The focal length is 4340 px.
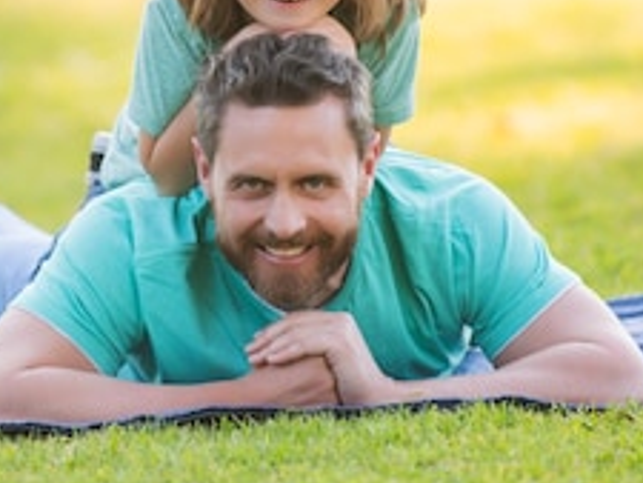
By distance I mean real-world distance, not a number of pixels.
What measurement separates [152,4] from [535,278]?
141cm

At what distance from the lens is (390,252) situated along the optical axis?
11317 mm

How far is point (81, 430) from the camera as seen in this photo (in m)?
11.0

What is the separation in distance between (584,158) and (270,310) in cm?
904

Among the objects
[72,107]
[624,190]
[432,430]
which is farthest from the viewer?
[72,107]

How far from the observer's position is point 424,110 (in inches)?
917

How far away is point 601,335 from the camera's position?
11233mm

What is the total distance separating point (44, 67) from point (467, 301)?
53.2 ft

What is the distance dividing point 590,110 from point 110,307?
36.0 ft

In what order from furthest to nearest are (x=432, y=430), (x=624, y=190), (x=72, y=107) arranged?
(x=72, y=107) > (x=624, y=190) > (x=432, y=430)

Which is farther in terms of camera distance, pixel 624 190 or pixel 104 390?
pixel 624 190

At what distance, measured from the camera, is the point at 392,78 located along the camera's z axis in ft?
39.2

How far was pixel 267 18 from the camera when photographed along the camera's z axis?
37.6 ft

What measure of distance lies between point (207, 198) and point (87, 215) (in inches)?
17.2

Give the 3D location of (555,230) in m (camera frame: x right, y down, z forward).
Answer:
(0.94, -0.05, 17.42)

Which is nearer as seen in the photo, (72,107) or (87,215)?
(87,215)

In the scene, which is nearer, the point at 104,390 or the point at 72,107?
the point at 104,390

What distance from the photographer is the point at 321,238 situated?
1060 cm

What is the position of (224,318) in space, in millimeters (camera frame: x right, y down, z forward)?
(-252, 200, 11290)

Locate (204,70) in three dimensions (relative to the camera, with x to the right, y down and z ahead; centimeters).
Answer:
(-30, -45, 1128)

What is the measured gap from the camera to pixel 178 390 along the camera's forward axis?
11.1 m

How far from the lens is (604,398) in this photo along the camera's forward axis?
36.5 feet

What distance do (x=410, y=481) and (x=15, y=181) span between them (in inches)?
493
